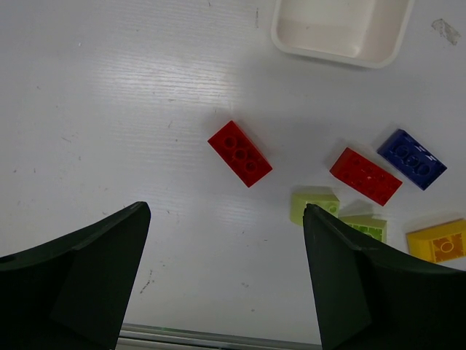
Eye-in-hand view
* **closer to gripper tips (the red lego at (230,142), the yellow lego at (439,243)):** red lego
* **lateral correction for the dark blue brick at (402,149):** right
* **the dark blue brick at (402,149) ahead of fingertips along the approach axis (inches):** 4.8
